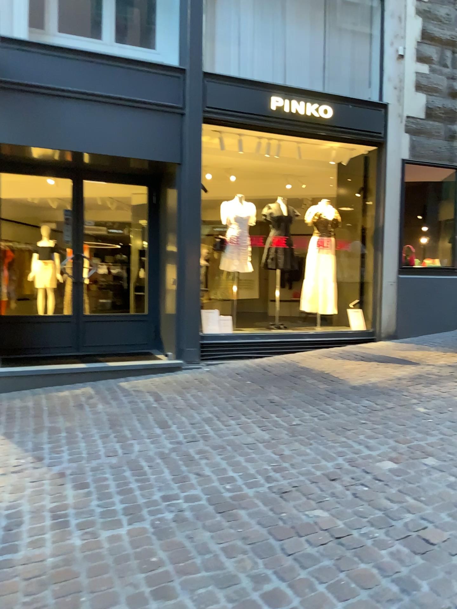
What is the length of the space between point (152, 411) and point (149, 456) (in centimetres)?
99

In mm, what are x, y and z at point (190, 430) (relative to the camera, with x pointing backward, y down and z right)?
(-3518, 922, -258)

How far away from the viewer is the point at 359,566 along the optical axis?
185 centimetres

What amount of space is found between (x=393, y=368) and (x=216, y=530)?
327 cm

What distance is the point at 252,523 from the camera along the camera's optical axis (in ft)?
7.20

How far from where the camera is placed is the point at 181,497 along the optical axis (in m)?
2.48

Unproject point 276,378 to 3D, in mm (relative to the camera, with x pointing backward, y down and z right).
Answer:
(-4965, 788, 475)

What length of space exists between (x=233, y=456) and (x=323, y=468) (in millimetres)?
544

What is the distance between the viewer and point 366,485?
2508 millimetres

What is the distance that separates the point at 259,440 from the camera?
3.26 metres

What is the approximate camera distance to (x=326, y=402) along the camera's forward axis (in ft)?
13.3

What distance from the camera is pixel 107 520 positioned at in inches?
89.7

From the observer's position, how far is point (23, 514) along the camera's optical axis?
2.37 meters

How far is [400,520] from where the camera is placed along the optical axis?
2.14 meters

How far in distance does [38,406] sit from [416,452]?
9.79ft

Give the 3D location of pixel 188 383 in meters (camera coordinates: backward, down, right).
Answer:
(-4.95, 0.83, -0.39)
